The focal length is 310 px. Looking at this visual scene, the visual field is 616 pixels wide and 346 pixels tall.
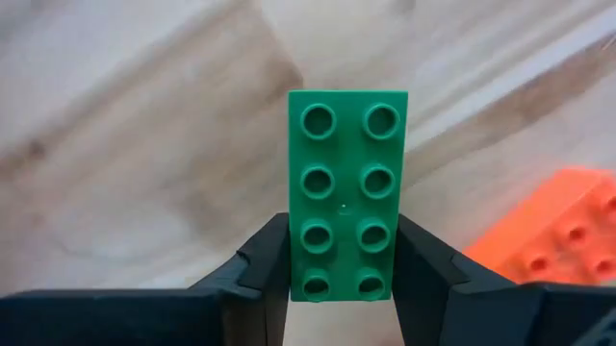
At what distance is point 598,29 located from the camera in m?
0.121

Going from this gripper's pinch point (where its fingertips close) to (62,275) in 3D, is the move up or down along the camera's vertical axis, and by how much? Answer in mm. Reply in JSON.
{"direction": "down", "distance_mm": 28}

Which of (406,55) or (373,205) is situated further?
(406,55)

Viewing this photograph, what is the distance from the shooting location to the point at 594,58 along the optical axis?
123 millimetres

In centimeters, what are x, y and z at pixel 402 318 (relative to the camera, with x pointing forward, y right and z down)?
(8.4, 2.5, 3.9)

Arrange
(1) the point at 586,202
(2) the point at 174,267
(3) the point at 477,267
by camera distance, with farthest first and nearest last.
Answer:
(2) the point at 174,267 → (1) the point at 586,202 → (3) the point at 477,267

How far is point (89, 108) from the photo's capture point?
0.433 ft

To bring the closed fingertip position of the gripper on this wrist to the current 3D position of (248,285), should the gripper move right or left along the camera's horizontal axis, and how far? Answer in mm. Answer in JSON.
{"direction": "left", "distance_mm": 22}

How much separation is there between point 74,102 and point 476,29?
0.169 metres

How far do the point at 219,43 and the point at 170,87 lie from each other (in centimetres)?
2.8

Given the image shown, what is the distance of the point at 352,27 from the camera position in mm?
124

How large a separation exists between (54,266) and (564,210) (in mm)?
216

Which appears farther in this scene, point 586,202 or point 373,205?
point 586,202

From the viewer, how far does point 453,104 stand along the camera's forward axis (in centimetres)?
12.8

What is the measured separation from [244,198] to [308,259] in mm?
57

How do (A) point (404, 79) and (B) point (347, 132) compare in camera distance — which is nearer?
(B) point (347, 132)

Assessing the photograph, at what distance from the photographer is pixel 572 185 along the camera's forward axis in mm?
116

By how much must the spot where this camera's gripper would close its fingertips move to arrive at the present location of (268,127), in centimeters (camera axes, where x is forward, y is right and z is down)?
(2.2, -2.8, -3.9)

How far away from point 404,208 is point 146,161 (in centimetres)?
11.5

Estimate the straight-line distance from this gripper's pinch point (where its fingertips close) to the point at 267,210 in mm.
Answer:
41

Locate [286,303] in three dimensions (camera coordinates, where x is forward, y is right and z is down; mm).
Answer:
(90, -7, 37)

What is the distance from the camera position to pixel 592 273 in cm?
11.1

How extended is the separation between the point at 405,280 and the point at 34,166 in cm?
16.1

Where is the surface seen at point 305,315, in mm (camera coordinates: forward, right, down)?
(147, -2, 66)

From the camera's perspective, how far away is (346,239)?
90 millimetres

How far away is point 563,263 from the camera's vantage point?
11.2 cm

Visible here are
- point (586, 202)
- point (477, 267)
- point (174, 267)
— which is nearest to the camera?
point (477, 267)
